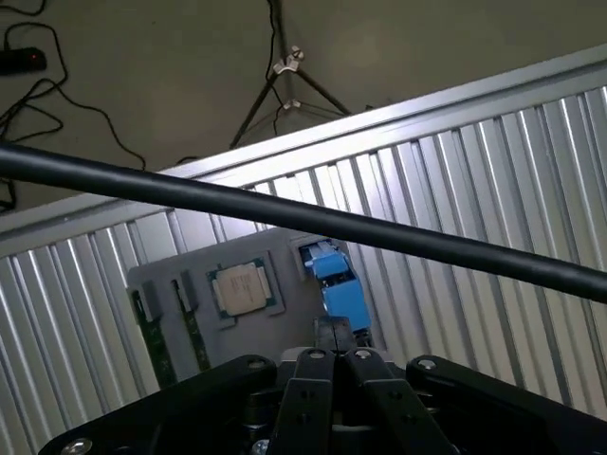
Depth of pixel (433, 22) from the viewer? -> 118.5 centimetres
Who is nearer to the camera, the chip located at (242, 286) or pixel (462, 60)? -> the chip located at (242, 286)
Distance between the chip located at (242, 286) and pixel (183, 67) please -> 106.5 centimetres
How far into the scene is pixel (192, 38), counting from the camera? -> 117.0 centimetres
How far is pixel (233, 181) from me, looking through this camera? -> 34.8 centimetres
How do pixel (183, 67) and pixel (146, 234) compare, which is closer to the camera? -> pixel (146, 234)
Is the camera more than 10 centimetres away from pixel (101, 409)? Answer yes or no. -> yes
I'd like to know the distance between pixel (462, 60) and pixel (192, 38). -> 86.2 centimetres
